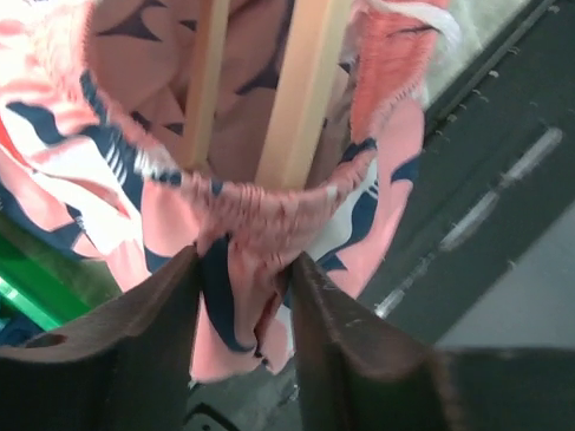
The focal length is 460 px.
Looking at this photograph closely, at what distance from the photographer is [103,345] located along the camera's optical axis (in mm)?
71

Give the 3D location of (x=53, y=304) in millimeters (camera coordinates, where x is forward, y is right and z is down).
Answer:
(307, -159, 60)

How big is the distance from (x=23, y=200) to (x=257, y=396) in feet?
0.763

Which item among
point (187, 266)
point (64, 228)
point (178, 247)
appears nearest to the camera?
point (187, 266)

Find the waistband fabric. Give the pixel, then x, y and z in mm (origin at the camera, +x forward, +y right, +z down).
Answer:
[243, 214], at (128, -12, 0)

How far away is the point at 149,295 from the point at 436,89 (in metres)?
0.290

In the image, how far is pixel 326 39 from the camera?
12.5 centimetres

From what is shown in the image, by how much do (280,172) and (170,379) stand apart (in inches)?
2.53

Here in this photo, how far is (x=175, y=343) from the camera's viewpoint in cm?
10.6

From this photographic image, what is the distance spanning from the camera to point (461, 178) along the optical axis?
13.56 inches

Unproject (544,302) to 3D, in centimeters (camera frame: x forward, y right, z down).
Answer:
(37.0, 20.1, 6.8)

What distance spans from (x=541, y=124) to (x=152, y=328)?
0.339 metres

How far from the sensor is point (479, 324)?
1.217 feet

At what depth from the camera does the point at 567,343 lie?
380 millimetres

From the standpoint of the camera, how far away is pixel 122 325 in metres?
0.083

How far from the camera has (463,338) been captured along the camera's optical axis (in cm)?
37.3

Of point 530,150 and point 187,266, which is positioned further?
point 530,150

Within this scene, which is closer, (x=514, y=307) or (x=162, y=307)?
(x=162, y=307)
